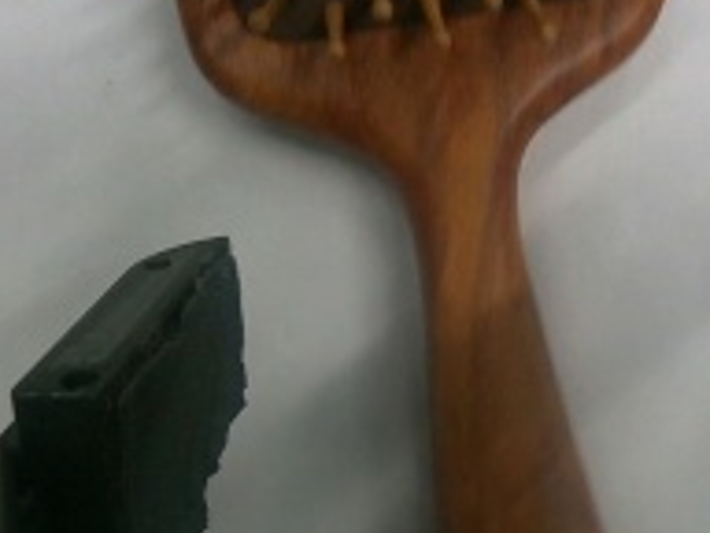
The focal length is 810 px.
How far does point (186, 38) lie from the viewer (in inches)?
5.36

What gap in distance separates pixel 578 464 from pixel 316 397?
0.047m

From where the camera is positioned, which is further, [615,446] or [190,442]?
[615,446]

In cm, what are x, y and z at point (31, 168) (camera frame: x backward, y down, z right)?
(-14.9, -1.8, -5.8)

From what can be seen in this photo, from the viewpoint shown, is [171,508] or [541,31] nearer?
[171,508]

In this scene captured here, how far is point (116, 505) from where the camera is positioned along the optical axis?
72 millimetres

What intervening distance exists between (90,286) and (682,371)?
10.8 cm

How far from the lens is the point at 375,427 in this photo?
144 mm

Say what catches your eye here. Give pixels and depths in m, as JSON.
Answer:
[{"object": "brush", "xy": [467, 198], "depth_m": 0.129}]

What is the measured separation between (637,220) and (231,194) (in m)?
0.074

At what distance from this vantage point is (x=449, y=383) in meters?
0.128

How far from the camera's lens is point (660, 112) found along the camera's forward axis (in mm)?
145

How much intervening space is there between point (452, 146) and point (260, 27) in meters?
0.036

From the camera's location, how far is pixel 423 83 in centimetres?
12.9

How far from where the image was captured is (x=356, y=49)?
0.131 m

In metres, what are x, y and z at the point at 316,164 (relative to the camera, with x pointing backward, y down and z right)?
(-0.147, -0.018, -0.007)

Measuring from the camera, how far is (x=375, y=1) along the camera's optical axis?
0.417 feet

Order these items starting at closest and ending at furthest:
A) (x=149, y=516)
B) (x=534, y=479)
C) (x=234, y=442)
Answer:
(x=149, y=516) < (x=534, y=479) < (x=234, y=442)
